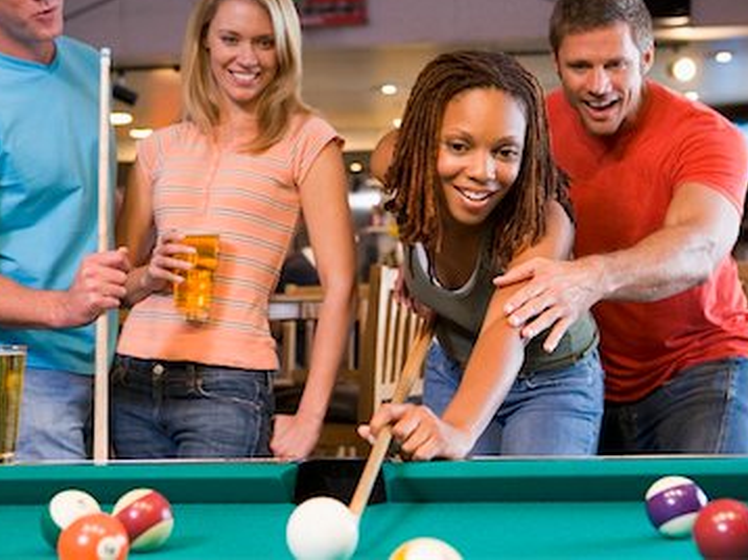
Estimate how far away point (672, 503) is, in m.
1.286
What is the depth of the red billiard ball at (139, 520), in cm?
127.1
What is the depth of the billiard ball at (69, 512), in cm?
129.9
